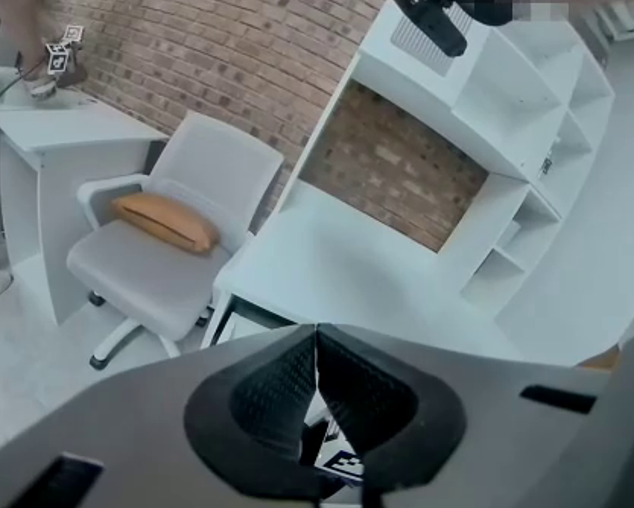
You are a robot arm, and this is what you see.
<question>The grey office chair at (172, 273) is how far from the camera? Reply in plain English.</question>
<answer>Roughly 0.661 metres.</answer>
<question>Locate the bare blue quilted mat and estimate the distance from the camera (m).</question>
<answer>I can't see the bare blue quilted mat here.</answer>
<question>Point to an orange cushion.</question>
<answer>(168, 221)</answer>
